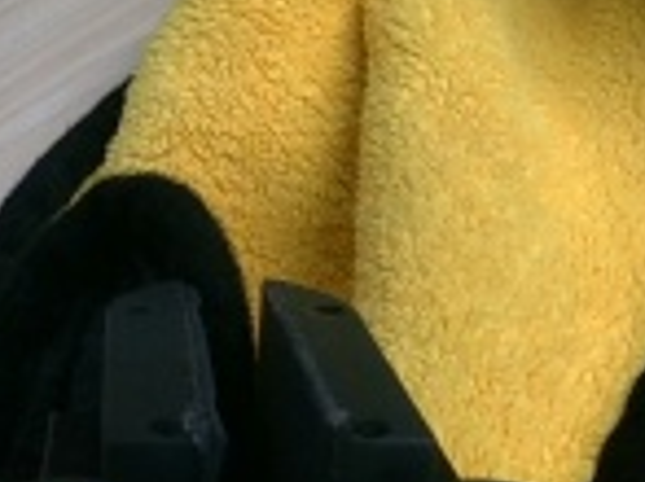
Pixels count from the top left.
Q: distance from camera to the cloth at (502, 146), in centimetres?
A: 14.2 centimetres
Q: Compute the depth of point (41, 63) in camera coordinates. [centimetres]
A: 18.4 centimetres
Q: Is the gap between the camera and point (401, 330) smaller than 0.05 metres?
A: No
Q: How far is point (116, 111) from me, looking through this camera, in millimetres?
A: 171 millimetres
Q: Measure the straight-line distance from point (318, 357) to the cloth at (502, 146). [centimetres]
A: 6.5 centimetres
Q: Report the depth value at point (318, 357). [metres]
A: 0.087 metres
